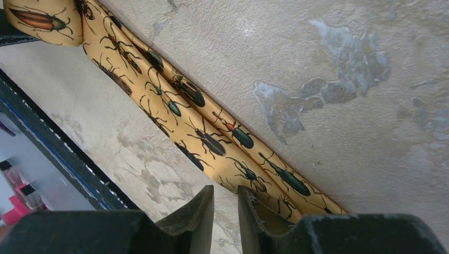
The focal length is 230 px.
(1) How long is a straight line from the fingertips to the tan-gold beetle-print necktie?
Solution: Something like 2.7 centimetres.
